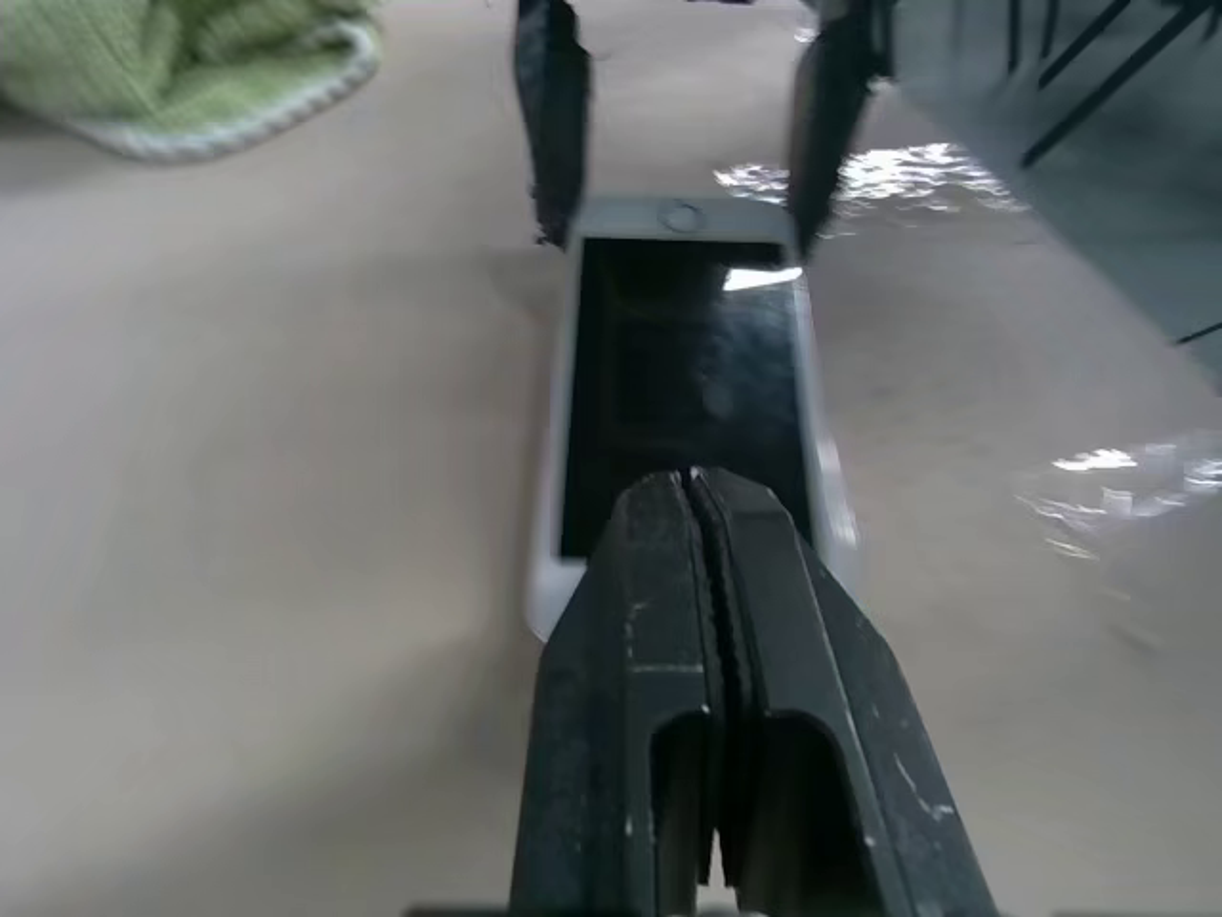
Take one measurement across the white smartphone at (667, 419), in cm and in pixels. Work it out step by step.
Physical size ≈ 5.5 cm
Edges: (548, 419), (825, 419)
Size in pixels = 825 − 548 = 277 px
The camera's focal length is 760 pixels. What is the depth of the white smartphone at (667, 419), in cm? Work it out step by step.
Depth = focal length × physical size ÷ size in pixels = 760 × 5.5 ÷ 277 = 15.1 cm
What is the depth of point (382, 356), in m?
0.191
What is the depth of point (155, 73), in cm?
24.9
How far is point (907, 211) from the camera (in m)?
0.231
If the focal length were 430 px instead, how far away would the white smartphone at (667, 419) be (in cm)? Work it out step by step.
Depth = focal length × physical size ÷ size in pixels = 430 × 5.5 ÷ 277 = 8.5 cm
